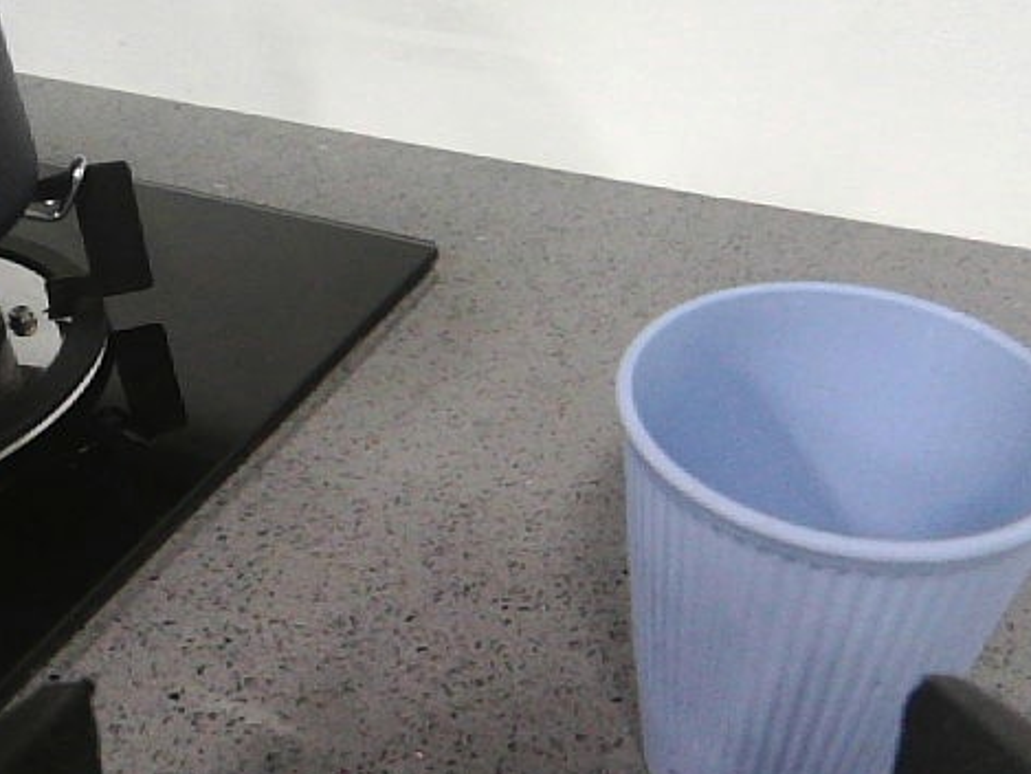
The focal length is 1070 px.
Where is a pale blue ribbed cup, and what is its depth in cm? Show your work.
Pixel: (856, 465)
Edge pixels: (645, 741), (935, 303)
Span in pixels = √((935 - 645)² + (741 - 303)²) = 525 px
True span ≈ 11.2 cm
Depth = focal length · true span / span in pixels = 1070 · 11.2 / 525 = 22.8 cm
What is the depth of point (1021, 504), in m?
0.195
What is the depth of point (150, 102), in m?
0.586
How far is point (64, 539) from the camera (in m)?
0.310
